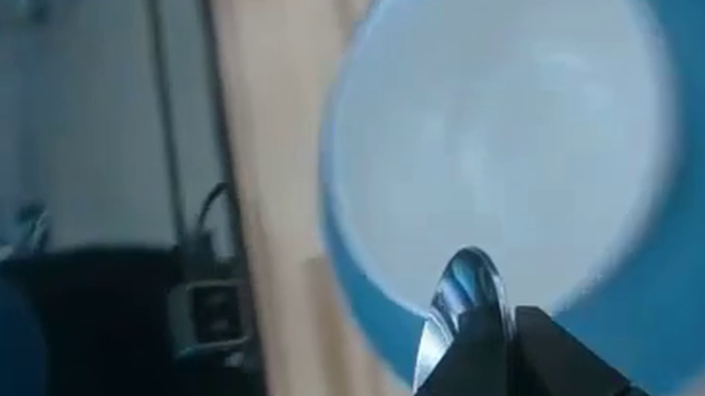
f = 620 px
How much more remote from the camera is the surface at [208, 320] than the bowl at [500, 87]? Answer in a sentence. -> The offset in depth of the surface at [208, 320] relative to the bowl at [500, 87] is 0.163 metres.
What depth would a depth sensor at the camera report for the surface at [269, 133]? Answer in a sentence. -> The distance between the lens and the surface at [269, 133] is 0.457 metres.
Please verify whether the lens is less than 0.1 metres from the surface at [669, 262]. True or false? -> False
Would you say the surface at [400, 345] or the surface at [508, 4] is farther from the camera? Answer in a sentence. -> Of the surface at [400, 345] and the surface at [508, 4], the more distant from the viewpoint is the surface at [400, 345].
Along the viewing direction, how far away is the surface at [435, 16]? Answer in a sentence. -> The z-distance from the camera to the surface at [435, 16] is 0.252 metres.
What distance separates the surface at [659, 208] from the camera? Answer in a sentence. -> The camera depth at the surface at [659, 208] is 0.247 metres.
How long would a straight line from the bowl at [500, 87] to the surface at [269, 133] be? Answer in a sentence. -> Measured point to point, the bowl at [500, 87] and the surface at [269, 133] are 0.227 metres apart.
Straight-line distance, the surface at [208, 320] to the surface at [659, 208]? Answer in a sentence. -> The actual distance between the surface at [208, 320] and the surface at [659, 208] is close to 0.299 metres.
